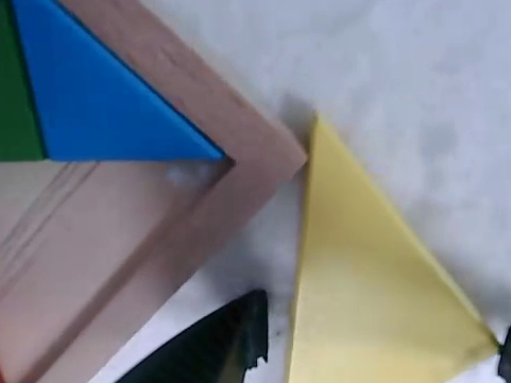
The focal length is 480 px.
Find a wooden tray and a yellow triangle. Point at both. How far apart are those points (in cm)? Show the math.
Wooden tray: pixel (74, 251), depth ~ 12.1 cm
Yellow triangle: pixel (386, 327), depth ~ 12.9 cm
Gap across the image ~ 8.2 cm
Depth gap = 12.9 - 12.1 = 0.8 cm
Distance = sqrt(gap across the image**2 + depth gap**2) = sqrt(8.2**2 + 0.8**2) = 8.2 cm
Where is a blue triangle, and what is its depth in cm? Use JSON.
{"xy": [100, 114], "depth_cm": 10.1}
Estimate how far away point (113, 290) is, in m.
0.124
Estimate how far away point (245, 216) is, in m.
0.112
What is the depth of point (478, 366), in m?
0.143
